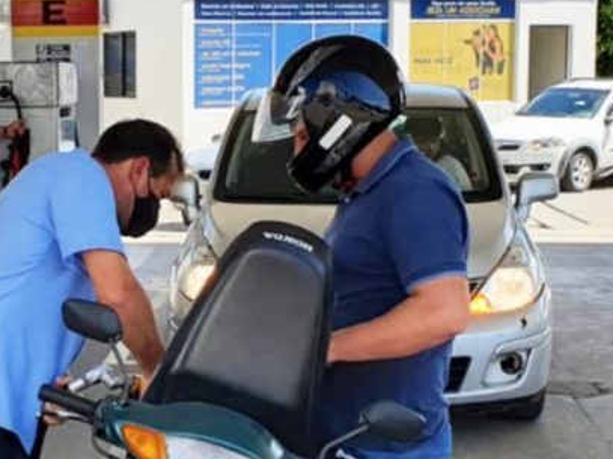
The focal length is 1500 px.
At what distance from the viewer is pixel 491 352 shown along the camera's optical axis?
725 centimetres

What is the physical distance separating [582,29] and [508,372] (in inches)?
976

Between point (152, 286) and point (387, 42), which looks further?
point (387, 42)

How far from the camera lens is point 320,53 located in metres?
3.60

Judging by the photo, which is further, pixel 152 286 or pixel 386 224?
pixel 152 286

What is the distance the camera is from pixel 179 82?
91.1ft

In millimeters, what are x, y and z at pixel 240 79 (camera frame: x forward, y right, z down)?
(28444, -1258, -2834)

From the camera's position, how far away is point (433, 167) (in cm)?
355

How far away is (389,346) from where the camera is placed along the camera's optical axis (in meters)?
3.33

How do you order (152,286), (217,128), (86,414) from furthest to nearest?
(217,128) > (152,286) > (86,414)

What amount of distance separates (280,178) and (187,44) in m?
19.8

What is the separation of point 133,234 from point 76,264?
441mm

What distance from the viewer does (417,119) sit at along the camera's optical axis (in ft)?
28.4

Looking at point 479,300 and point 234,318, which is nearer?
point 234,318

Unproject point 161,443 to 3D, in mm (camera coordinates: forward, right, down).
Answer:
(2826, -273, 406)

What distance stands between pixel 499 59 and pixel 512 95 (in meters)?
0.78

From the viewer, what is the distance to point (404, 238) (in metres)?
3.41

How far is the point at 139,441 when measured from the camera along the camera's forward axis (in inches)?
112

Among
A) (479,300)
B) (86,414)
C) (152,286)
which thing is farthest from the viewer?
(152,286)

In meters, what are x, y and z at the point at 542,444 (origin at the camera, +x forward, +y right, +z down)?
(7.57, 1.15, 1.06)

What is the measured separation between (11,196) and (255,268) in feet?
2.18

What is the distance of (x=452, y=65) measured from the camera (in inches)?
1191

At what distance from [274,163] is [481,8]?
890 inches
